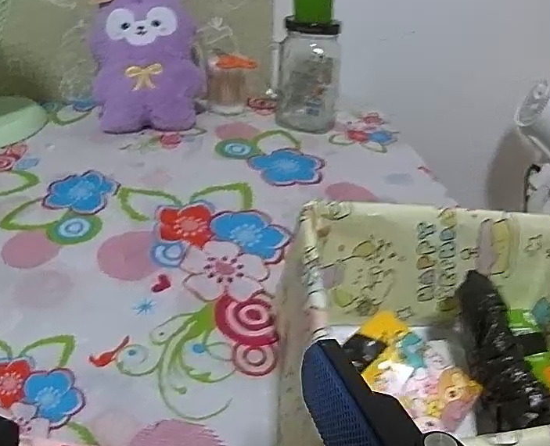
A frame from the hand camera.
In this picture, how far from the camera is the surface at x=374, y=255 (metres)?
0.281 m
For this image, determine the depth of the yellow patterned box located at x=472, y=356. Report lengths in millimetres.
238 mm
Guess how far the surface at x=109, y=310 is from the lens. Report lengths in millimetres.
318 mm
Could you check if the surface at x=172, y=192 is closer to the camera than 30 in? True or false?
true
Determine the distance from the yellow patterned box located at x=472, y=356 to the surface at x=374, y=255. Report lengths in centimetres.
8.3 cm
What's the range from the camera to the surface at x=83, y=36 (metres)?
0.634 m
